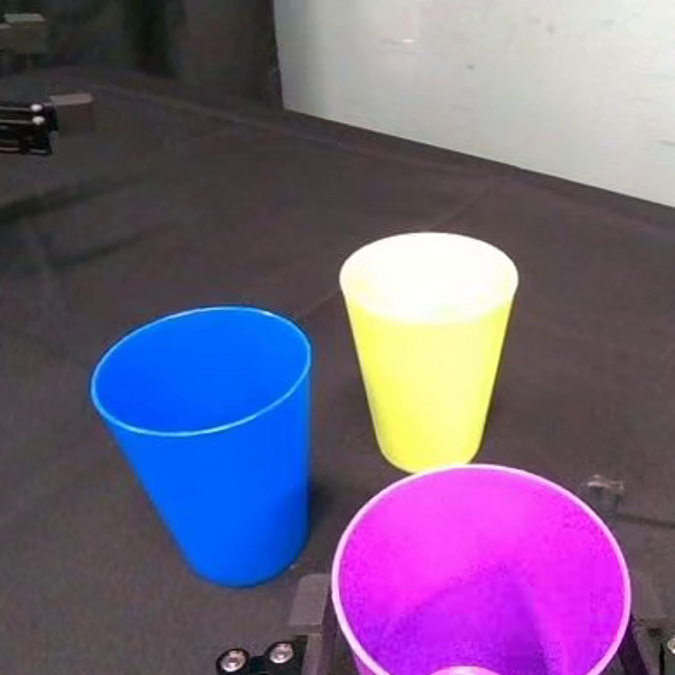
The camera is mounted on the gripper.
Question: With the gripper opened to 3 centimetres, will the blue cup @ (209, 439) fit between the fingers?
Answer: no

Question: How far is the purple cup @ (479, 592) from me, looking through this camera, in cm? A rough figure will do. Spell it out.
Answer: eighteen centimetres

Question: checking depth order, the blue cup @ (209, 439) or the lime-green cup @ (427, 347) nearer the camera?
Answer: the blue cup

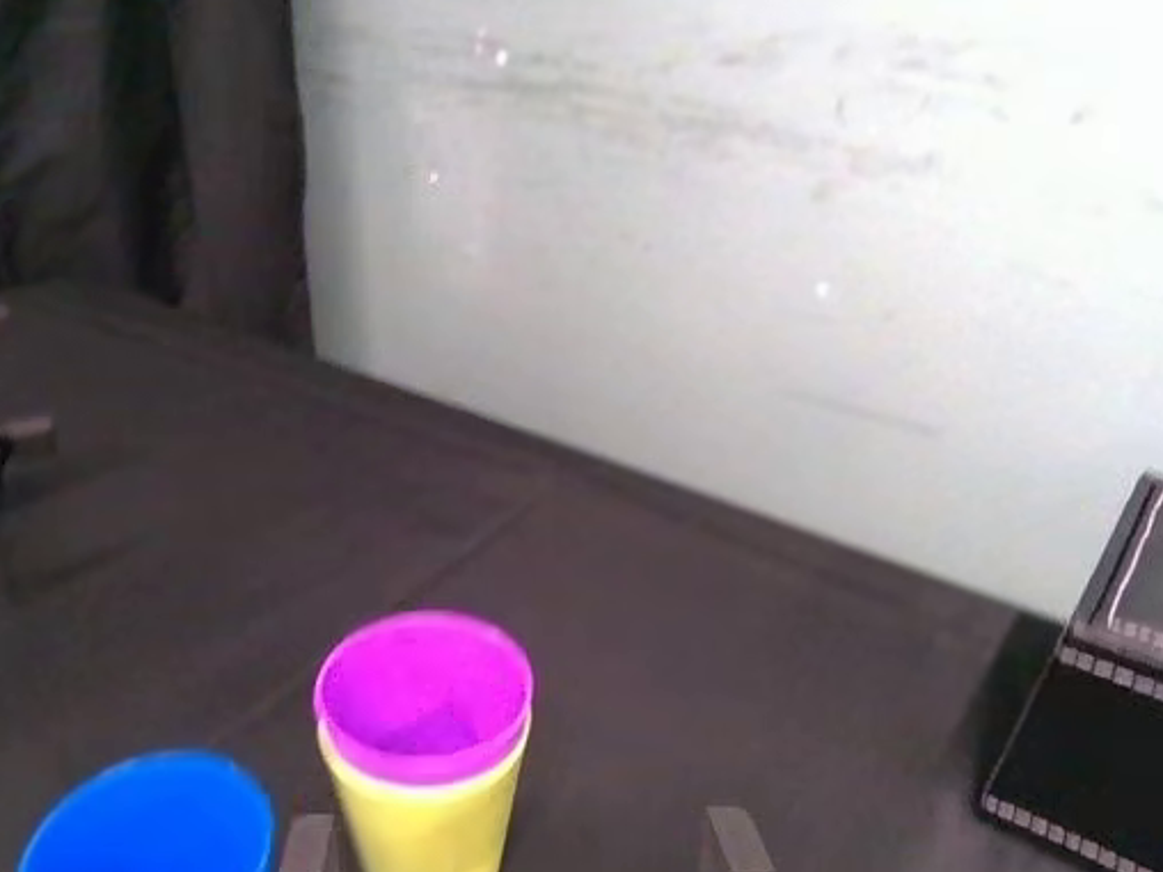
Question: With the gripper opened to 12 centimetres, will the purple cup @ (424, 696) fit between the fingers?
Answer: yes

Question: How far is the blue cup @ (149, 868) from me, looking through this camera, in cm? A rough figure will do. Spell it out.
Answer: twenty-seven centimetres

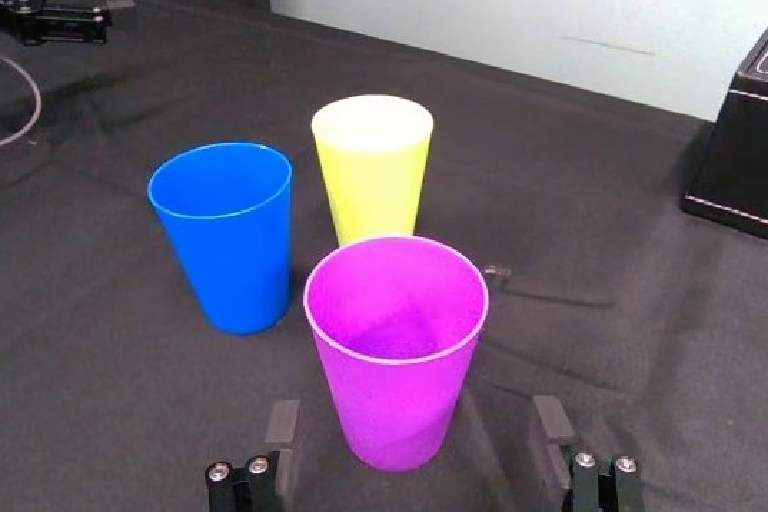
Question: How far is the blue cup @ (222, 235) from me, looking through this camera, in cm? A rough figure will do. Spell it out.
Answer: twenty-four centimetres

